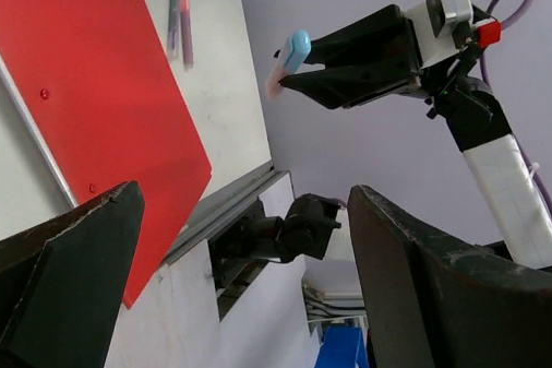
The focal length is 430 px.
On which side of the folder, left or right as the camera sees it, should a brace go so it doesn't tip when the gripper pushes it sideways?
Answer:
Left.
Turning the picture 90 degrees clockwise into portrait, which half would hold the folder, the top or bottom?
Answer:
Top.
